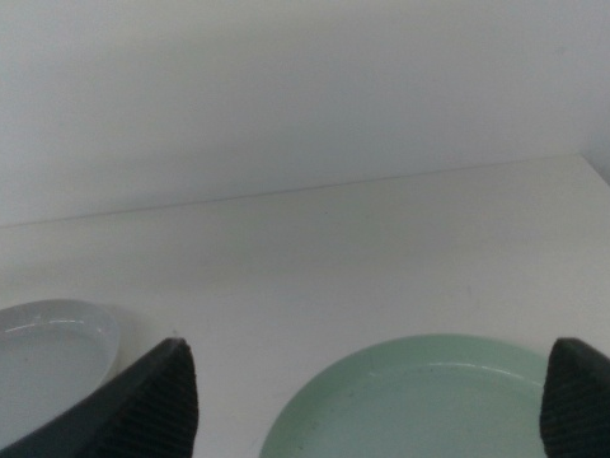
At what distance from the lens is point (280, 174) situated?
64.1 centimetres

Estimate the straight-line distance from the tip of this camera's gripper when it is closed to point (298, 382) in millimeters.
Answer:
259

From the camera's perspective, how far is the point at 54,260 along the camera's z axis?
593 mm

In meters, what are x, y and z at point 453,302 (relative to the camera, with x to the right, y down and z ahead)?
(0.108, 0.054, 0.416)

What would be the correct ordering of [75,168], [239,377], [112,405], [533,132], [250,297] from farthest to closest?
[75,168] > [533,132] > [250,297] > [239,377] > [112,405]

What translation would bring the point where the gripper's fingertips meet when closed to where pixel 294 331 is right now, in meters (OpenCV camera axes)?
(-0.021, 0.042, 0.299)

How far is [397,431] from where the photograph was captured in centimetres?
31.6

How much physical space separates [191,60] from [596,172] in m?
0.425

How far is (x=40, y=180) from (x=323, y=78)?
33.9 centimetres

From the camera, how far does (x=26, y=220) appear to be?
68.8 cm

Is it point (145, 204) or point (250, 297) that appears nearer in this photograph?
point (250, 297)

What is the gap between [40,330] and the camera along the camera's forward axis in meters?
0.473

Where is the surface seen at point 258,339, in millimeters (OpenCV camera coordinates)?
(-33, 79, 416)

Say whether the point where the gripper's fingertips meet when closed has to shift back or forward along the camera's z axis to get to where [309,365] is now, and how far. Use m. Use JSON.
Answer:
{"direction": "forward", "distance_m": 0.262}

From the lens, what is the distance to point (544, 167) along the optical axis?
1.966ft

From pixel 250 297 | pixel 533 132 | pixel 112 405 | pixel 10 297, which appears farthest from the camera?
pixel 533 132

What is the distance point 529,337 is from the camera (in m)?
0.368

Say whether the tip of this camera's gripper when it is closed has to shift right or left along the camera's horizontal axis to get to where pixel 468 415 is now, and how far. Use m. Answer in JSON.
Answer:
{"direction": "right", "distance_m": 0.078}

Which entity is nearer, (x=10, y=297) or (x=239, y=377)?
(x=239, y=377)

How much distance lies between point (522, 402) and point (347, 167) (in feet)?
1.188

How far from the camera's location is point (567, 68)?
1.858 ft

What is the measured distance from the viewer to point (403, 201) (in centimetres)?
58.2

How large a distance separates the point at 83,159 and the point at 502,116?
455mm

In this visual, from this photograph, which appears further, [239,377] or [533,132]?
[533,132]

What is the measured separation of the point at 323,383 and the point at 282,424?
37 mm

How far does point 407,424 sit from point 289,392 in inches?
3.11

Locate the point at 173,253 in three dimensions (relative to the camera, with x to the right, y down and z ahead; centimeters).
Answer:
(-12.7, 2.4, 56.4)
